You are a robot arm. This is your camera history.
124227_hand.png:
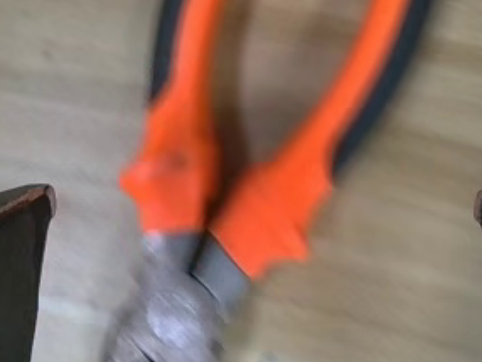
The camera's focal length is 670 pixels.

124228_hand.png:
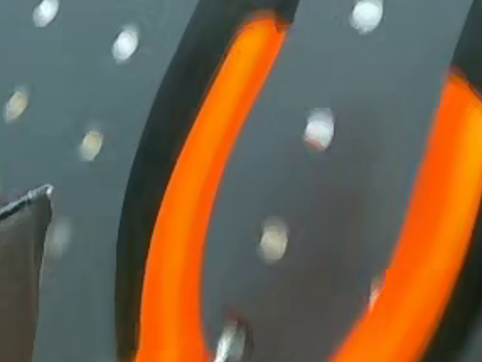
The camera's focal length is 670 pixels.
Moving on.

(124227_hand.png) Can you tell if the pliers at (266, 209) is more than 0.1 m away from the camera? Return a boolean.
True
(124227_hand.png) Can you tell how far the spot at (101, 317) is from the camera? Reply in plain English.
The spot at (101, 317) lies at roughly 0.161 m from the camera.
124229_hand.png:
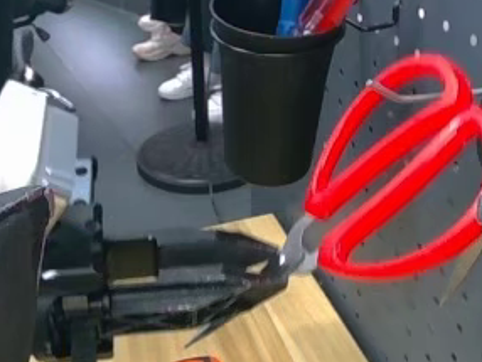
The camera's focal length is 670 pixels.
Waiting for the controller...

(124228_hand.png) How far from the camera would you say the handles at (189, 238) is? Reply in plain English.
As far as I can tell, the handles at (189, 238) are 0.101 m from the camera.
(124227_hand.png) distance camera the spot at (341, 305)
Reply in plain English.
In camera coordinates, the spot at (341, 305) has a depth of 0.157 m.
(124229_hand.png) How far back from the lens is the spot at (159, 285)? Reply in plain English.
The camera is separated from the spot at (159, 285) by 0.295 m.
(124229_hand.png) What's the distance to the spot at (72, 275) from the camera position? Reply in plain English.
The range from the camera to the spot at (72, 275) is 0.273 m.
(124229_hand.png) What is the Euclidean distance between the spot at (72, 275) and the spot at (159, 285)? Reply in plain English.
The distance of the spot at (72, 275) from the spot at (159, 285) is about 0.040 m.
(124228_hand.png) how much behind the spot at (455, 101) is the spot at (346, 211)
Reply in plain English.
With the spot at (455, 101) set to zero depth, the spot at (346, 211) sits at 0.048 m.
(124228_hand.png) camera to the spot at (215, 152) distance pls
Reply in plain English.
The distance between the lens and the spot at (215, 152) is 0.096 m.
